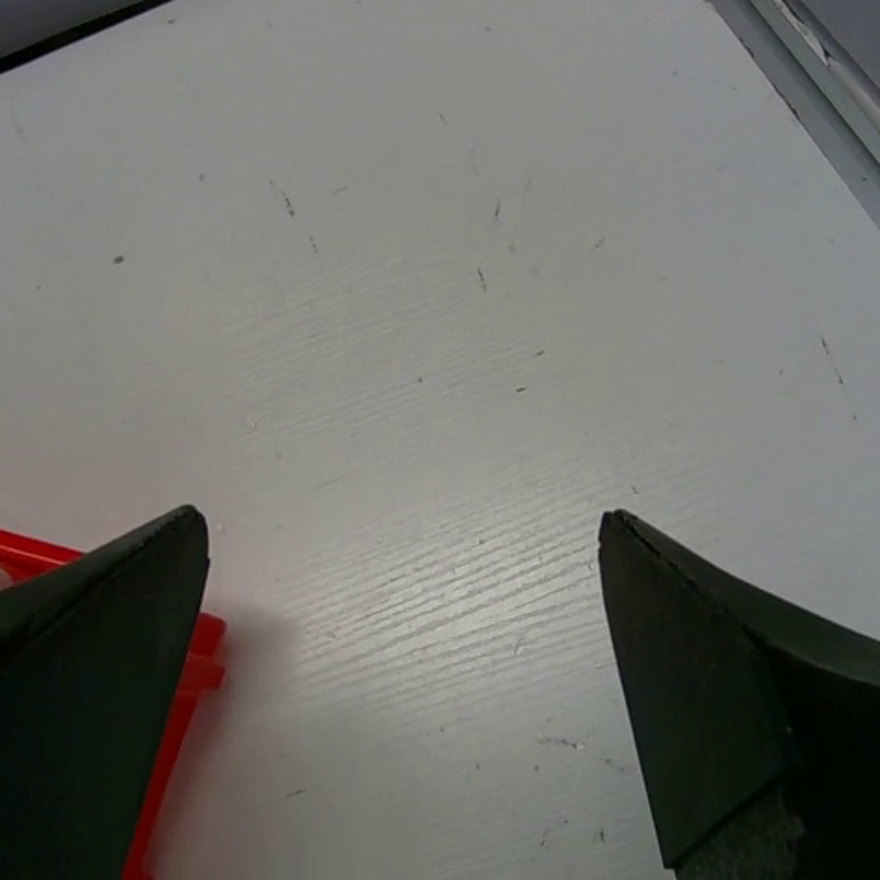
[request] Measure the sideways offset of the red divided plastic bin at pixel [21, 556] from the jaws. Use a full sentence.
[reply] The off-center distance of the red divided plastic bin from the gripper centerline is 16.0 cm left.
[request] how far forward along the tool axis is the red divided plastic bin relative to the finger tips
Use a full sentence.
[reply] Ignoring sideways offset, the red divided plastic bin is ahead of the fingertips along the tool axis by 6.6 cm.
